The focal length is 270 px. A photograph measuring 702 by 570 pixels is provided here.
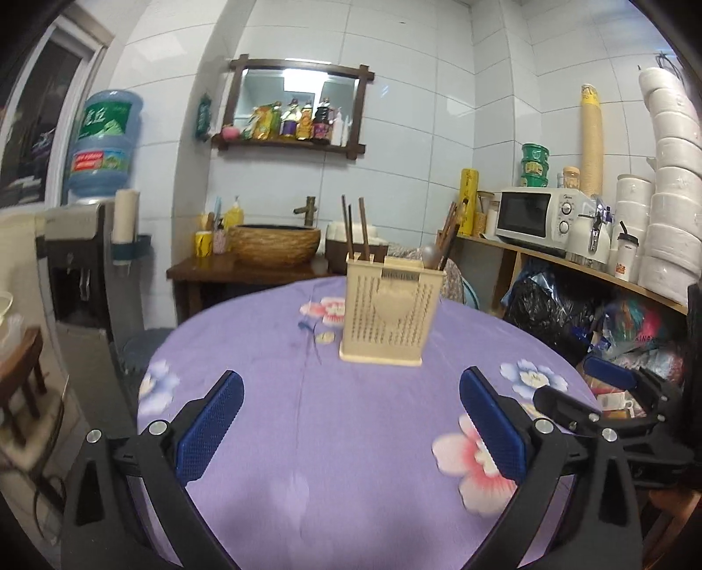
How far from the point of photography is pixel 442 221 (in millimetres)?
1481

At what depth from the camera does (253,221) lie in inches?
49.41

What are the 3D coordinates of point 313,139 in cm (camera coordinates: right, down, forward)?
(-18.2, -72.5, 110.6)

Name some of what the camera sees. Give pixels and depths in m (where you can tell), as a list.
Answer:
- water dispenser (103,144)
- microwave (537,214): 0.874 m
- woven basin (276,245): 0.906 m
- utensil holder (388,313): 0.384 m

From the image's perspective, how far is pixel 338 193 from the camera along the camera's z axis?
51.66 inches

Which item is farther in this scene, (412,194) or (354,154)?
(412,194)

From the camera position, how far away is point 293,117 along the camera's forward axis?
1.072 m

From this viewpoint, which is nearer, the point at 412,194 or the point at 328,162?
the point at 328,162

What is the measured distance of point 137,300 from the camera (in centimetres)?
81.9

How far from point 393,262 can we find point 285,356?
22.2 centimetres

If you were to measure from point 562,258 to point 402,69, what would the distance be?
1323mm

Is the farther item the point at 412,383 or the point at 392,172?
the point at 392,172

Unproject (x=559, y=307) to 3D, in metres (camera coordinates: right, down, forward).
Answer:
(0.691, 0.043, 0.701)

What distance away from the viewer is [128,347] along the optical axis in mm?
698

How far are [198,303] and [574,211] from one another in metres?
1.422

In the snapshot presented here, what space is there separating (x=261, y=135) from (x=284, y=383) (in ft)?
3.852

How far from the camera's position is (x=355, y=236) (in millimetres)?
901

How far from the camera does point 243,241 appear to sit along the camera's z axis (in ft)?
2.948
